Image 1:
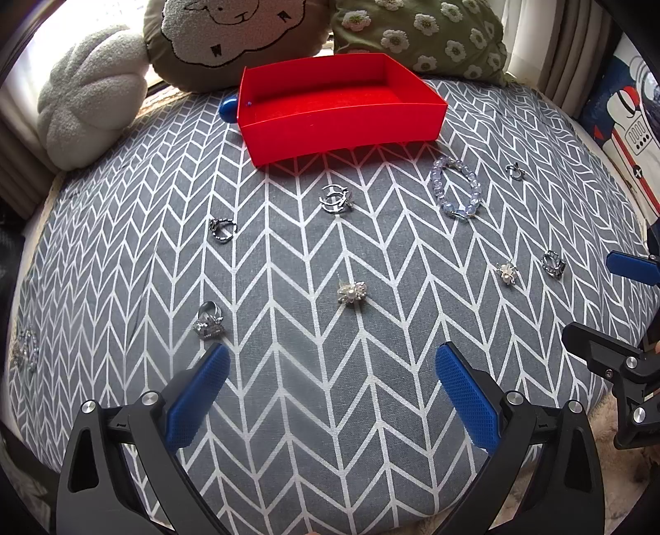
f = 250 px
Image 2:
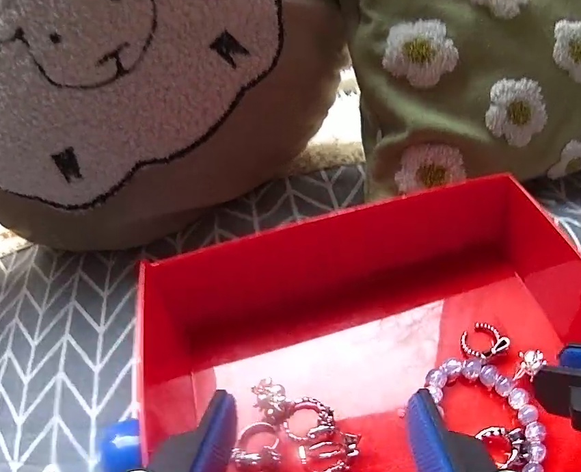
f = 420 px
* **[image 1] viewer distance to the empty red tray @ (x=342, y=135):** 21.6 cm
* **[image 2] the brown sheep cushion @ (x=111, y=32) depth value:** 20.6 cm
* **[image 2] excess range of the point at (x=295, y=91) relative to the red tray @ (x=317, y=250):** 6.0 cm
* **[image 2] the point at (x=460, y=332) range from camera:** 20.4 cm
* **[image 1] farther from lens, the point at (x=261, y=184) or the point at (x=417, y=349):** the point at (x=261, y=184)
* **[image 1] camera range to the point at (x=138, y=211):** 22.2 cm
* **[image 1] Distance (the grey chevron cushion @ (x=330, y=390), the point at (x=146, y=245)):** 21.5 cm
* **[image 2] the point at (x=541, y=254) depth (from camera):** 19.7 cm
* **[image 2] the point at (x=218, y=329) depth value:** 22.9 cm
